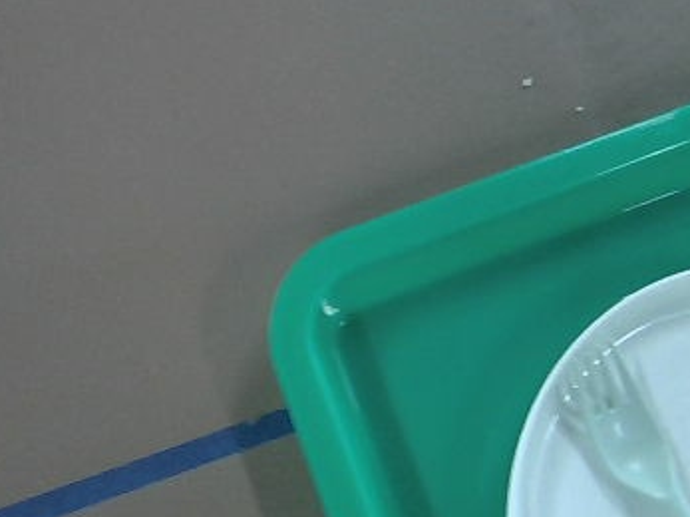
I need to know if the spot at pixel [106, 339] is closer than 0.5 m to the camera. Answer yes or no.
yes
distance camera the spot at pixel [362, 36]
In m, please. Leave out the unit.
0.367
I'd like the distance from the camera to the spot at pixel [464, 402]. In m, please. Leave out the unit.
0.339
For the log: distance between the spot at pixel [464, 402] and the spot at pixel [669, 189], in m? Leave out the unit.
0.116
Distance of the spot at pixel [597, 460] from the lens, in m? Leave out the unit.
0.332
